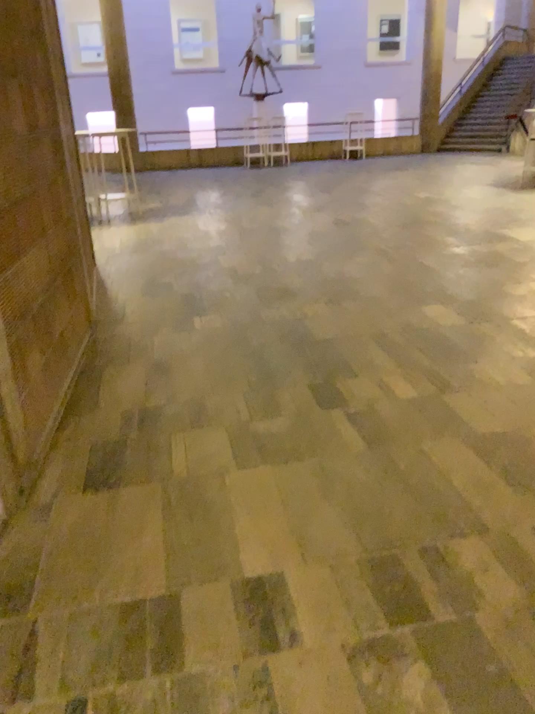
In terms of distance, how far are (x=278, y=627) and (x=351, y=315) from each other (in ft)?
9.06

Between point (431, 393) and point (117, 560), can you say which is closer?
point (117, 560)

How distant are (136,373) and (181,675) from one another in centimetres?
208

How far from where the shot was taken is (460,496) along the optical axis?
7.34 feet

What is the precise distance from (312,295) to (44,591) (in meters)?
3.19

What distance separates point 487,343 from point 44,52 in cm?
319

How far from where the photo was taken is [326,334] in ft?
12.7

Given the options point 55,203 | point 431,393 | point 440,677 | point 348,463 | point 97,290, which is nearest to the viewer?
point 440,677

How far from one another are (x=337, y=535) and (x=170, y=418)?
3.89ft

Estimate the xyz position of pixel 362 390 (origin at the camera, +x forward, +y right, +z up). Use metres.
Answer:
(3.12, 0.51, -0.22)

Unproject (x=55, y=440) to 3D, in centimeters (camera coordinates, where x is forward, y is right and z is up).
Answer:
(277, -99, -43)

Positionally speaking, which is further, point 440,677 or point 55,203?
point 55,203

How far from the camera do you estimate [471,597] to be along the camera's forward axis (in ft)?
5.84

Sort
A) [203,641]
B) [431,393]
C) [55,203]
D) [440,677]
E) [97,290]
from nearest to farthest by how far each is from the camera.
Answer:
[440,677], [203,641], [431,393], [55,203], [97,290]

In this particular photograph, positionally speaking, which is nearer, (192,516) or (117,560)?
(117,560)

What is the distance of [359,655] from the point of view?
1.61 meters

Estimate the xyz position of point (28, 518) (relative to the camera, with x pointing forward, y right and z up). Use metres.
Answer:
(2.23, -0.90, -0.64)

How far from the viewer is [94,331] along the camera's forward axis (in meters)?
4.11

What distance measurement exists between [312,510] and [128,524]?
0.69 meters

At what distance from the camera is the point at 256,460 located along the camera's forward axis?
256 cm

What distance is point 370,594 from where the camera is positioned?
1810 millimetres

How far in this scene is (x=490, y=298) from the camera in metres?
4.45

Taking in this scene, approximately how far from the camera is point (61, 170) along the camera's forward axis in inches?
147
